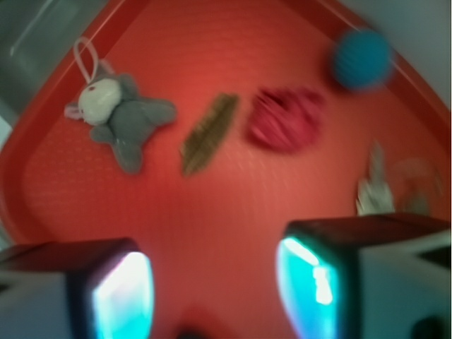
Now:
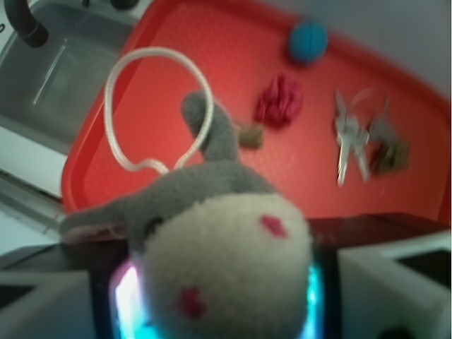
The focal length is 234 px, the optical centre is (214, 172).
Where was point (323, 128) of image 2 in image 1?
[342, 191]
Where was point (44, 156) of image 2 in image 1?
out of view
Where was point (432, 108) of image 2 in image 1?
out of view
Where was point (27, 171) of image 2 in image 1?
out of view
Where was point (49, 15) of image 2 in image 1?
out of view
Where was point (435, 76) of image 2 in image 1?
out of view
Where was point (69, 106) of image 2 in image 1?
[33, 65]
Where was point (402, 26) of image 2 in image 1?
out of view
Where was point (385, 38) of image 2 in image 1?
out of view
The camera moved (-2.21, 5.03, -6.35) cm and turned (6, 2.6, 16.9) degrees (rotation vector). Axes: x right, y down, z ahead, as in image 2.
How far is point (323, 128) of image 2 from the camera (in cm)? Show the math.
In image 1: (342, 191)
Lens distortion: small
Without the rotation = (342, 191) rotated by (-6, -2.6, -16.9) degrees = (333, 179)
Parallax in y = 179 - 128 = 51 px
Pixels from centre = 179 - 172 = 7 px
Depth = (focal length × move down - pixels from centre × move ahead) / parallax = (234 × 5.03 - 7 × (-6.35)) / 51 = (1177.02 - (-44.45)) / 51 = 1221.47 / 51 = 24.0 cm
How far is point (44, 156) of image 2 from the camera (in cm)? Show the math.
In image 1: out of view, so can't triangulate
Depth by eye ≈ 23.8 cm
